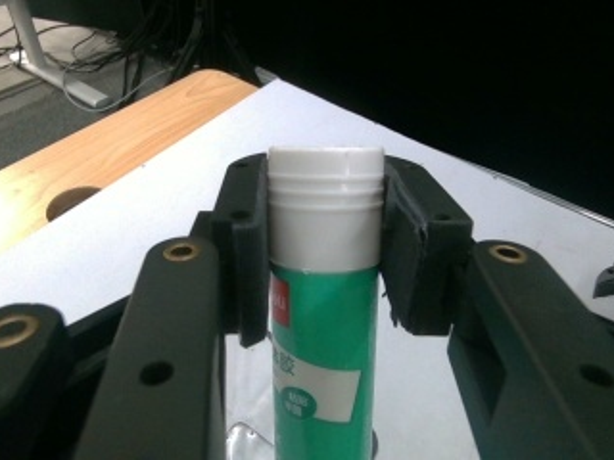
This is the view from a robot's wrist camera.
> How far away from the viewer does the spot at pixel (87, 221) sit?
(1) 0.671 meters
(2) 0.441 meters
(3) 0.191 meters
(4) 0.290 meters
4
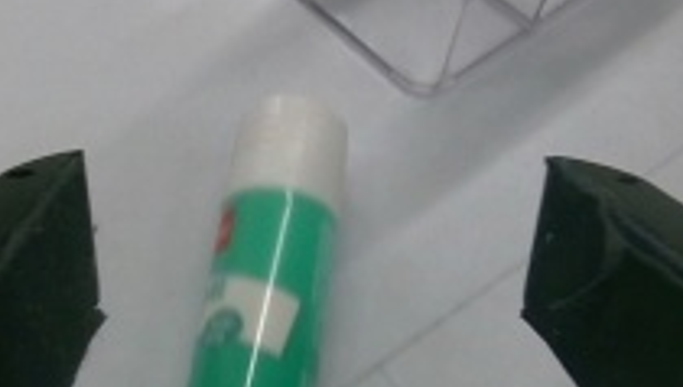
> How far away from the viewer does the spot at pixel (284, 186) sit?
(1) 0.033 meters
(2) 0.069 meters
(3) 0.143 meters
3
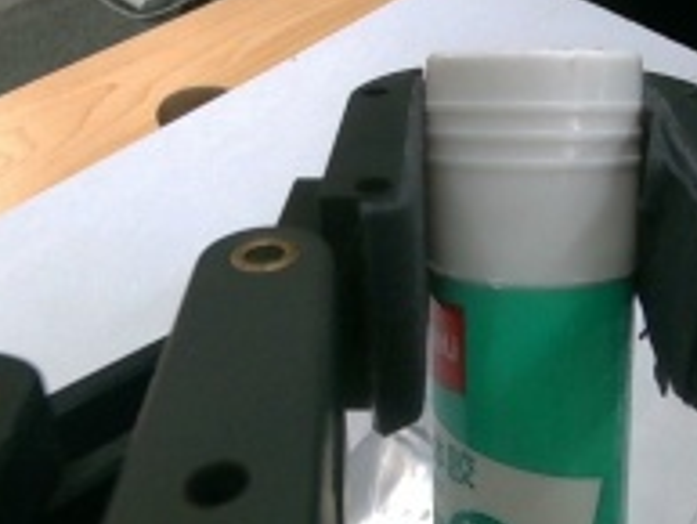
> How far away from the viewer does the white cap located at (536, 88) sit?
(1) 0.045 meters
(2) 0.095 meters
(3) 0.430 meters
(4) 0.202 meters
2
